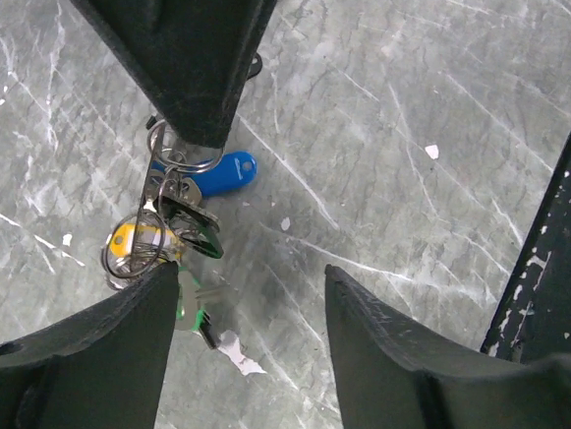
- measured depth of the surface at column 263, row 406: 23.8 cm
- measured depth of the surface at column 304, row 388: 24.1 cm
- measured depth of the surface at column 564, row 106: 28.6 cm
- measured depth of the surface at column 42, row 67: 30.8 cm
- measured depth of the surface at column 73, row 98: 29.9 cm
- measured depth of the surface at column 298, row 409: 23.8 cm
